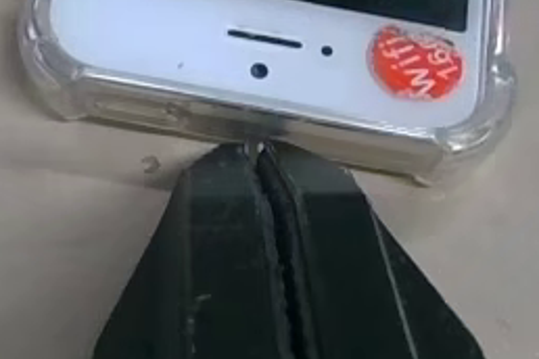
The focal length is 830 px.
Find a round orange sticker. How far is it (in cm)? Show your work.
Pixel: (416, 63)
Edge pixels: (370, 56), (462, 76)
Size in pixels = √((462 − 370)² + (76 − 56)²) = 94 px
True size ≈ 1.2 cm
Depth = focal length × true size ÷ size in pixels = 830 × 1.2 ÷ 94 = 10.6 cm
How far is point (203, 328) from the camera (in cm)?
6.3
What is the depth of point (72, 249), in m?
0.099
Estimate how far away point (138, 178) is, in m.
0.105
